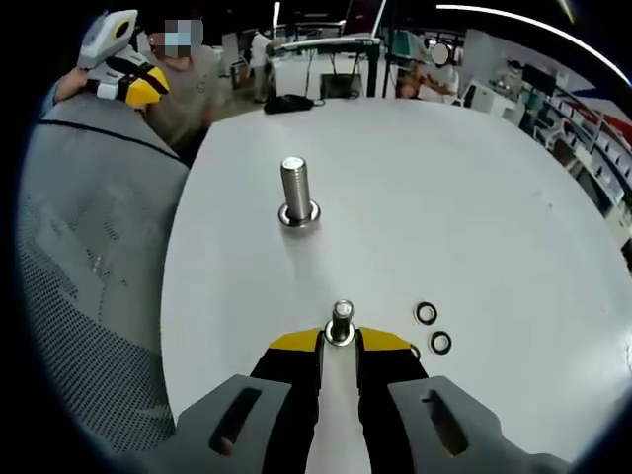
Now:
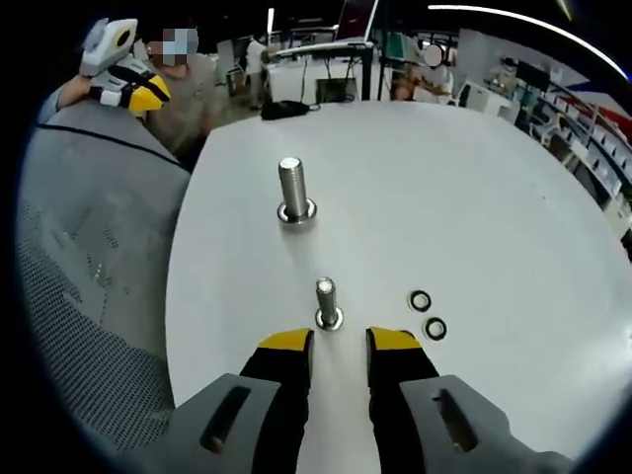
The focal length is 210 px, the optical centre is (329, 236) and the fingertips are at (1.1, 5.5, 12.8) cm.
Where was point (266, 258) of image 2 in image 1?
[266, 262]
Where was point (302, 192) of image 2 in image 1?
[306, 193]
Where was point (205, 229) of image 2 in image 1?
[203, 227]
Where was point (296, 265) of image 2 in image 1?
[298, 270]
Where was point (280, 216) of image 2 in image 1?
[282, 219]
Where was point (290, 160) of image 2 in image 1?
[294, 160]
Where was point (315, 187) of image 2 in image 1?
[318, 185]
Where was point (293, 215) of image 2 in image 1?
[296, 218]
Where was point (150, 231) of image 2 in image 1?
[150, 224]
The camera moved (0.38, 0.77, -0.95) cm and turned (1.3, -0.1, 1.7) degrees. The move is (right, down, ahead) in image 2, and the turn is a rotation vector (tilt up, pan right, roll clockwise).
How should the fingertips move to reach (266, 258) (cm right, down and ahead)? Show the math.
Match in image 1: (266, 262)
Lens distortion: small
Corrected for the turn = (266, 262) rotated by (-1.3, 0.1, -1.7) degrees = (267, 269)
Shift in y = 269 - 258 = 11 px
Pixels from centre = 269 - 236 = 33 px
Depth = (focal length * move down - pixels from centre * move ahead) / shift = (210 * 0.77 - 33 * (-0.95)) / 11 = (161.7 - (-31.35)) / 11 = 193.05 / 11 = 17.6 cm
Right of the camera ≈ -5.5 cm
Down from the camera ≈ 1.9 cm
Offset = (right, down, depth) - fingertips = (-5.5, 1.9, 17.6) - (1.1, 5.5, 12.8) = (-6.6, -3.6, 4.8) cm
Between the fingers? no
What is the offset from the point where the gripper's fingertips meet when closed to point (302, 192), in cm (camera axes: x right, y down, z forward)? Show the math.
Match in image 1: (306, 193)
Lens distortion: small
Corrected for the turn = (306, 193) rotated by (-1.3, 0.1, -1.7) degrees = (305, 199)
Shift in y = 199 - 192 = 7 px, too small to triangulate
Depth ≈ 17.0 cm
Right of the camera ≈ -2.3 cm
Down from the camera ≈ -3.7 cm
Offset = (right, down, depth) - fingertips = (-2.3, -3.7, 17.0) - (1.1, 5.5, 12.8) = (-3.4, -9.2, 4.2) cm
Between the fingers? no
